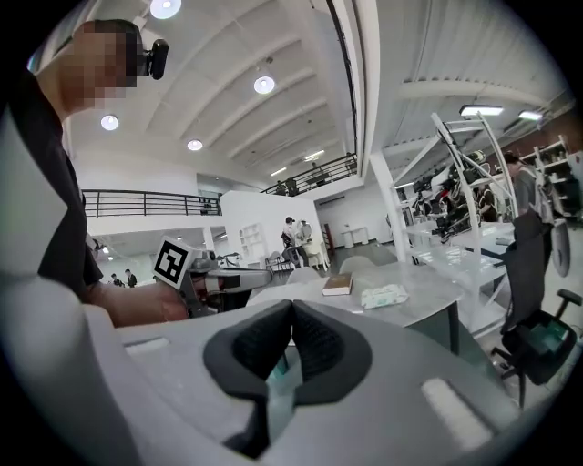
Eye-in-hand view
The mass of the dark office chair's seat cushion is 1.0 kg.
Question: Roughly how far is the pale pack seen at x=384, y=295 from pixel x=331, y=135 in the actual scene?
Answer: About 8.4 m.

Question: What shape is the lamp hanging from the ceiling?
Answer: Round

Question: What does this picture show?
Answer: It shows a gripper's dark jaws in front of a table in a large, bright workspace with people in it.

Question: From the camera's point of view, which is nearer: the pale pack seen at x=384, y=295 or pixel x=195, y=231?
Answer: The pale pack seen at x=384, y=295, it seems.

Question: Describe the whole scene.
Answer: A wide, round-edged view shows a bright indoor workspace with a high white ceiling, hanging lamps and a railed upper level. A person in dark clothing stands at the left beside a device bearing a black and white square marker, and other people are in the background. A table with a few items on it, a metal frame and a dark office chair are to the right.

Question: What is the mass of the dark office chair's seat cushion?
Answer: 1.0 kg

